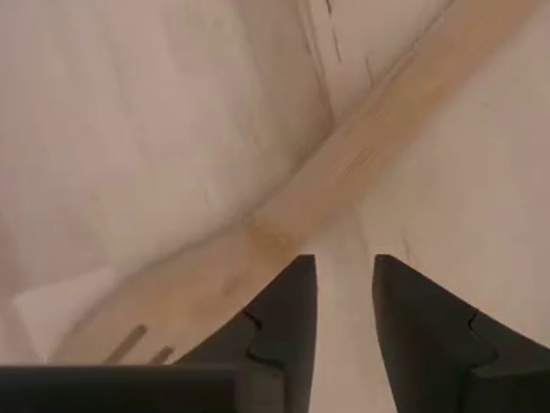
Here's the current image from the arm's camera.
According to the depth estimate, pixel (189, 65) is 16 cm from the camera.
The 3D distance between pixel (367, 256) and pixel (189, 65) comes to 9 cm.
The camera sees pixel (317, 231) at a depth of 16 cm.
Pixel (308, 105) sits 15 cm from the camera.
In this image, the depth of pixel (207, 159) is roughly 16 cm.
